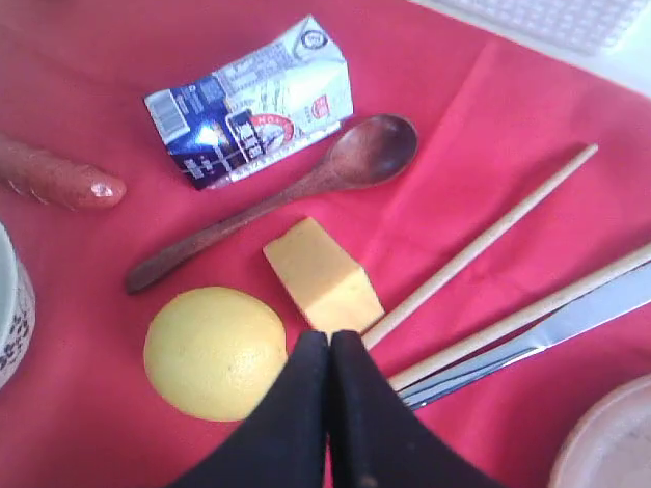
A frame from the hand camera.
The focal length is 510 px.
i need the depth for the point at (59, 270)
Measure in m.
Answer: The point at (59, 270) appears at a camera distance of 0.290 meters.
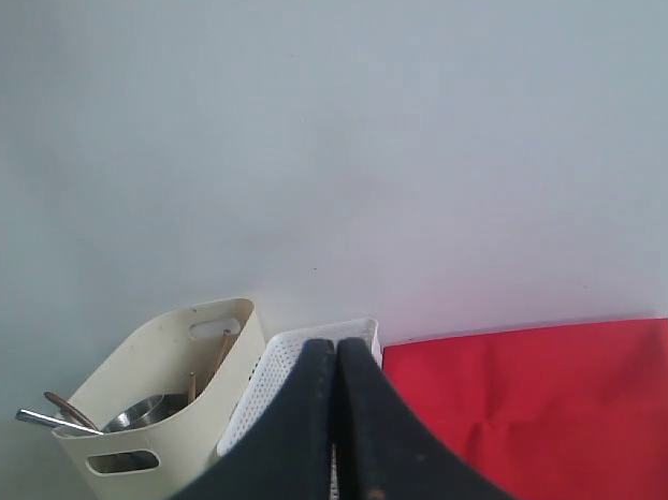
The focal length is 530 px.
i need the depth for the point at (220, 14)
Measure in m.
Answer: The point at (220, 14) appears at a camera distance of 0.561 meters.
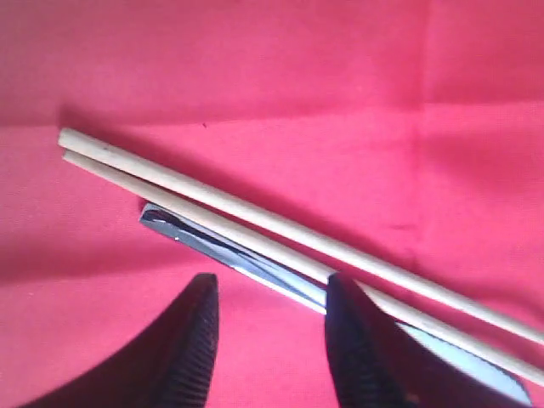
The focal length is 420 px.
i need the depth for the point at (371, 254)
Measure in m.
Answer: The point at (371, 254) appears at a camera distance of 0.177 meters.
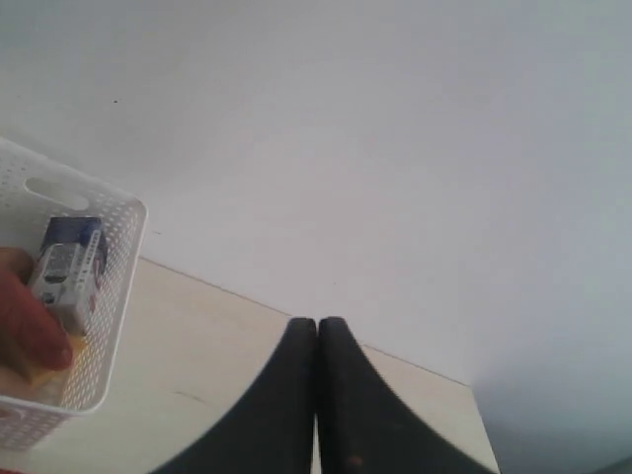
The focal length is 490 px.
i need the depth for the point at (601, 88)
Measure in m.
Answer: The point at (601, 88) appears at a camera distance of 0.432 meters.
